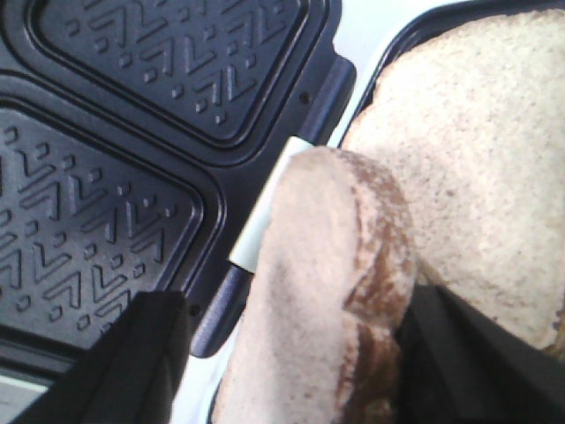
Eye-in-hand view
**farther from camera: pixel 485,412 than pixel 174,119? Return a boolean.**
False

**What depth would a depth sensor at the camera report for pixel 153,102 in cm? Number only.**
20.8

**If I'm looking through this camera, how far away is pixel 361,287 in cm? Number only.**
9.2

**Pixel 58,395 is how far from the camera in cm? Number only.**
7.6

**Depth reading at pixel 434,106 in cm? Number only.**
18.2

